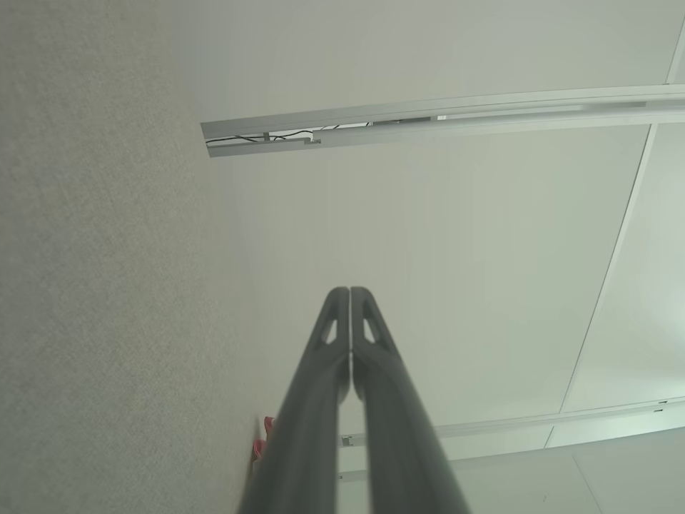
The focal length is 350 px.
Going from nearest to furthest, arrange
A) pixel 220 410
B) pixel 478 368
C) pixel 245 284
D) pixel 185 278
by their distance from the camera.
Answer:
pixel 185 278 → pixel 220 410 → pixel 245 284 → pixel 478 368

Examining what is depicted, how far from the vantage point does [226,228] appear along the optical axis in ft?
1.485

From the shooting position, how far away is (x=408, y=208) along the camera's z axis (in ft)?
2.136

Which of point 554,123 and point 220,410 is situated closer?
point 220,410

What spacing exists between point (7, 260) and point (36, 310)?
0.088 feet

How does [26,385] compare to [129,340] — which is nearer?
[26,385]

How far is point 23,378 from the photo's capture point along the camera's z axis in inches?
6.14

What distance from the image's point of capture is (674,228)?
0.644 meters

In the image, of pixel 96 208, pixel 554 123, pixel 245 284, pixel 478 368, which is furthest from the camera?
pixel 478 368

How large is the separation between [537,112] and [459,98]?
0.518ft

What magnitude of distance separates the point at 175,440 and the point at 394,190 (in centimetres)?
50.9

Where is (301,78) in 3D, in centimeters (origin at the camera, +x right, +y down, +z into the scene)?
(-6.4, -28.2, 56.2)

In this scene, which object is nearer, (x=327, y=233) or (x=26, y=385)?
(x=26, y=385)

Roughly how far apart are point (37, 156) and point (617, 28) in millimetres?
730

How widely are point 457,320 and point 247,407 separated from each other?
0.490m

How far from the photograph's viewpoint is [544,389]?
2.885 ft

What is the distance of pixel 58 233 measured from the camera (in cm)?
18.1

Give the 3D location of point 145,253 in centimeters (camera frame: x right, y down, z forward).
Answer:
(-14.1, -0.2, 25.3)

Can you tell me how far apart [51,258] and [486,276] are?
69.3 cm

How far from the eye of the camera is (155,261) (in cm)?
26.5

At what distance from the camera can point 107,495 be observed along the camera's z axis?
7.77 inches

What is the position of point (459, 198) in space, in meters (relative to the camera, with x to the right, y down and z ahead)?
(0.218, -0.109, 0.641)

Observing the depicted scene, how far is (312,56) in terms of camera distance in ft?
1.785
